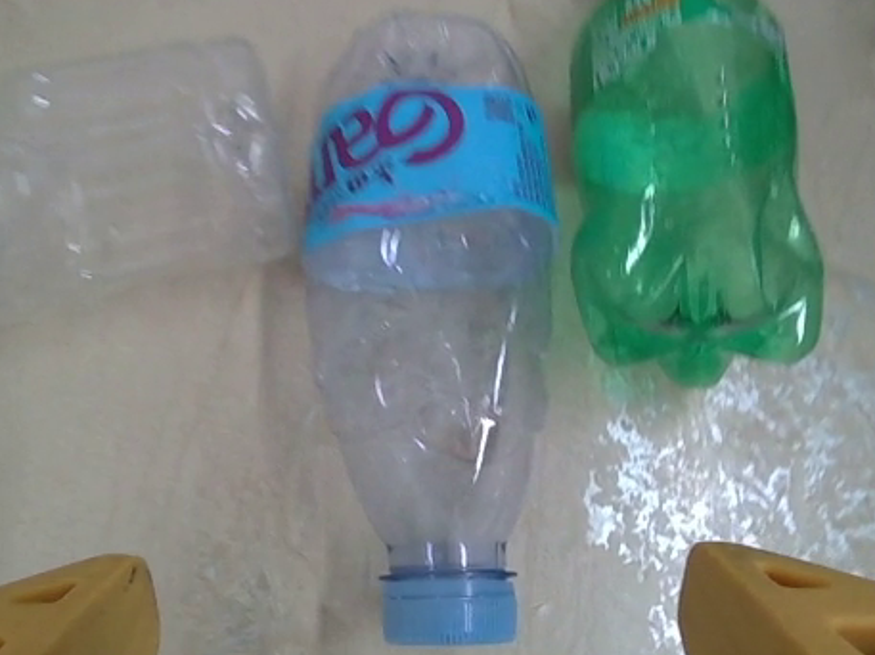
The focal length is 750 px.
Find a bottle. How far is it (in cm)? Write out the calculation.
Position in the image: (695, 263)
Endpoints: (577, 164), (795, 127)
Size in pixels = sqrt((795 - 577)^2 + (164 - 127)^2) = 221 px
Actual size ≈ 5.7 cm
Distance from the camera = focal length * actual size / size in pixels = 750 * 5.7 / 221 = 19.3 cm
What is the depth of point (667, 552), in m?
0.21
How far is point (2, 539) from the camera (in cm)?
19.9
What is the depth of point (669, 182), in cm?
18.7
